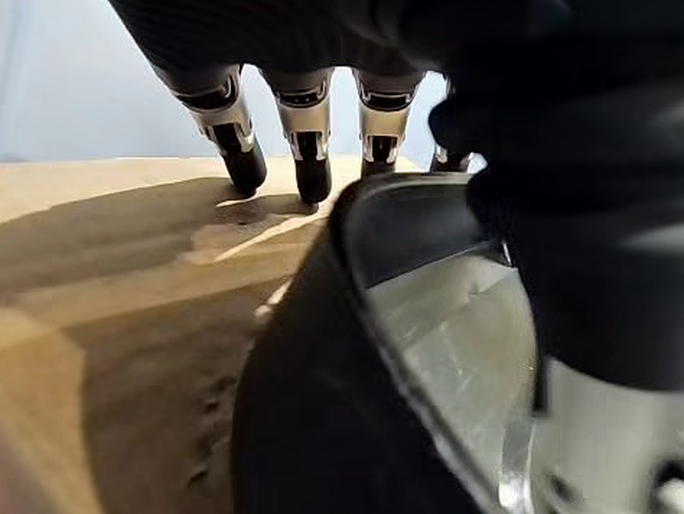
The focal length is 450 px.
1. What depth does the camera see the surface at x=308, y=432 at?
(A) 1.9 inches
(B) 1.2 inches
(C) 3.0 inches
(C) 3.0 inches
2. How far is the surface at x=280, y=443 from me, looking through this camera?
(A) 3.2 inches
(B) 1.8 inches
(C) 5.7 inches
(A) 3.2 inches
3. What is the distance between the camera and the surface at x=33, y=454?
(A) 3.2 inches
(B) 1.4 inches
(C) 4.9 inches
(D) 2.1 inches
(A) 3.2 inches
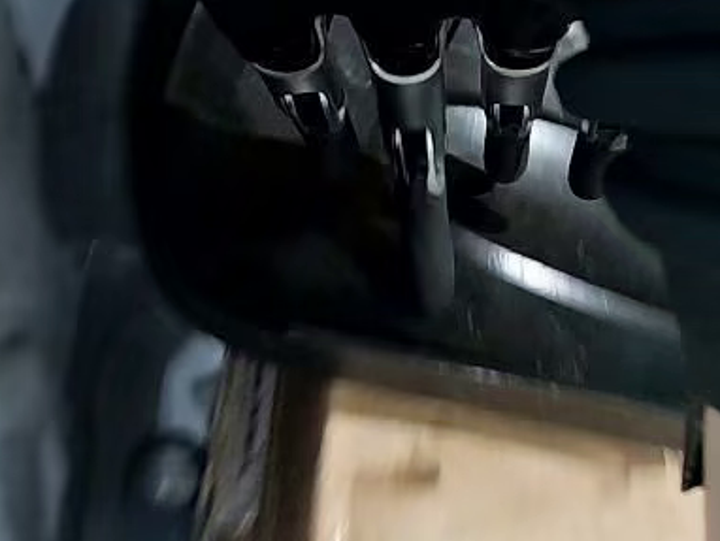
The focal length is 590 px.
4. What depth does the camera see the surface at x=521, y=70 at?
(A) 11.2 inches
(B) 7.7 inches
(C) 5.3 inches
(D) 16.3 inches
(C) 5.3 inches
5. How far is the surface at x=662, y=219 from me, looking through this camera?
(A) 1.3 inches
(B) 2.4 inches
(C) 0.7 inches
(B) 2.4 inches
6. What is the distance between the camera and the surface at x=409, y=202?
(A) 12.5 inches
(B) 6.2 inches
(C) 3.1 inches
(B) 6.2 inches
